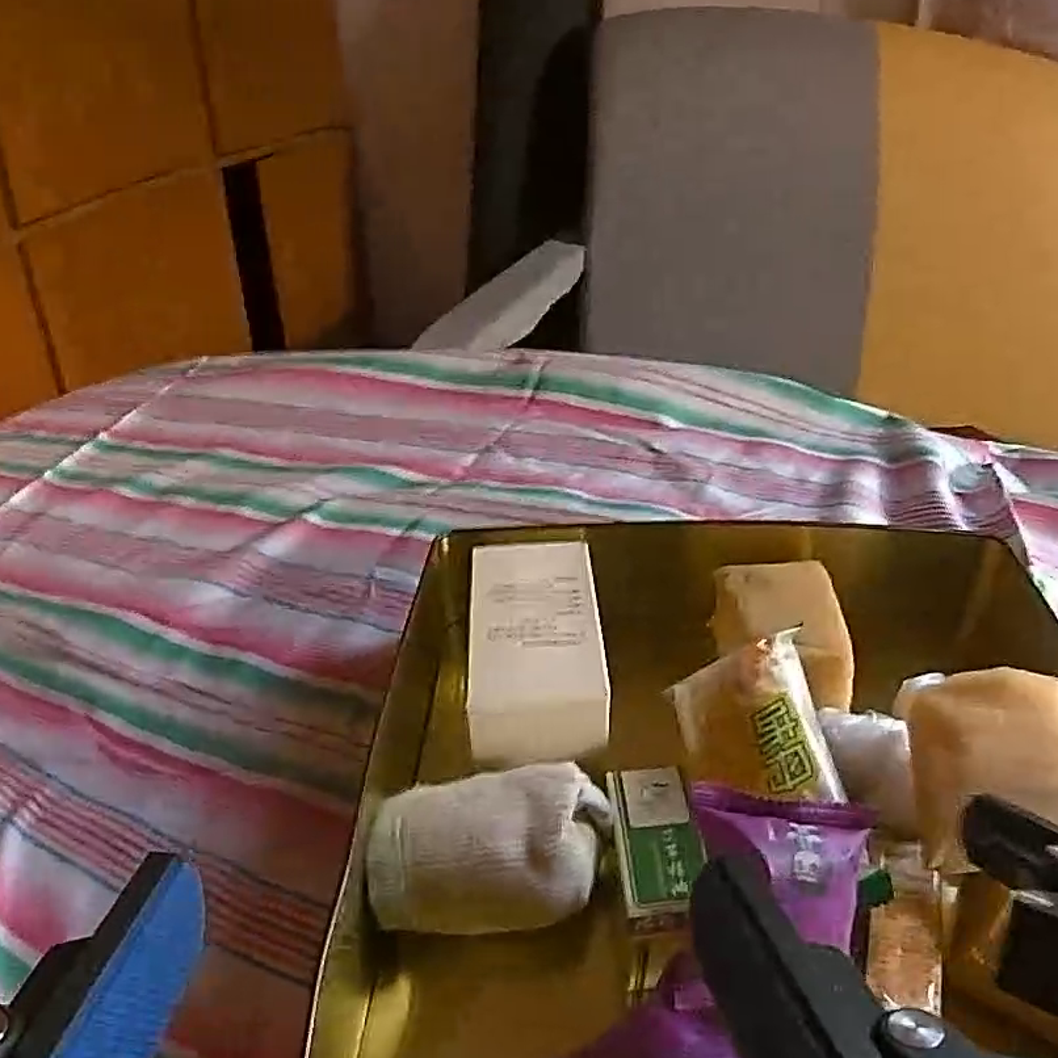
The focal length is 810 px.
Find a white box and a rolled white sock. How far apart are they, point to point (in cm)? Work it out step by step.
White box: at (538, 653), depth ≈ 28.6 cm
Rolled white sock: at (483, 863), depth ≈ 23.2 cm
Gap in the image plane ≈ 6.5 cm
Depth gap = 28.6 - 23.2 = 5.4 cm
Straight-line distance = √(gap in the image plane² + depth gap²) = √(6.5² + 5.4²) = 8.5 cm
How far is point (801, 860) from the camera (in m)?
0.191
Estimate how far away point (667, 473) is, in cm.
47.0
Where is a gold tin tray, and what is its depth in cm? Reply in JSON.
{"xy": [450, 1053], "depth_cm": 22.7}
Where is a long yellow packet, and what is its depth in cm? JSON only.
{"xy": [759, 738], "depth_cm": 24.5}
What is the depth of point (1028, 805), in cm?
18.3
